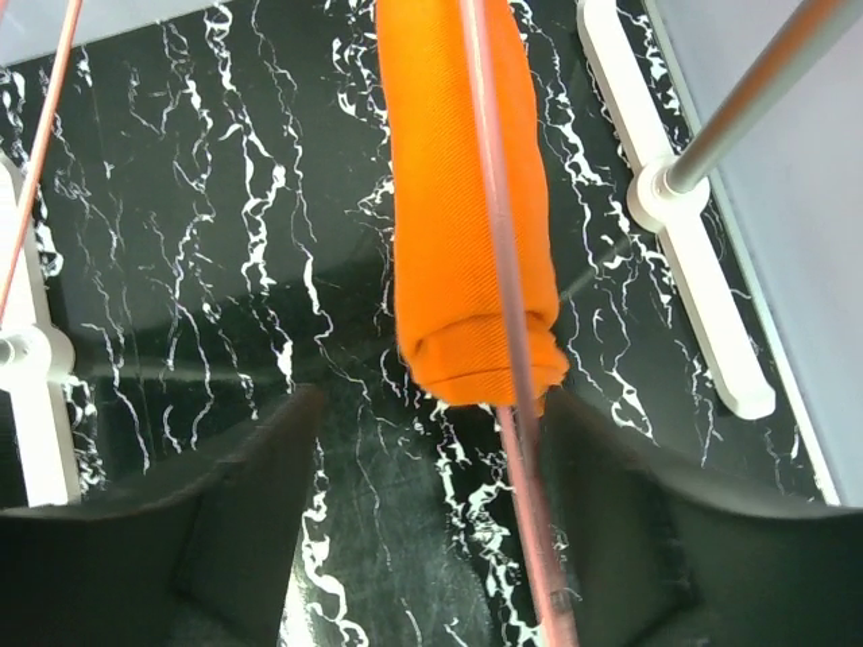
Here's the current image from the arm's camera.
How much more forward travel do the fingers need to be level with the plain orange cloth trousers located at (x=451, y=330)? Give it in inches.
1.3
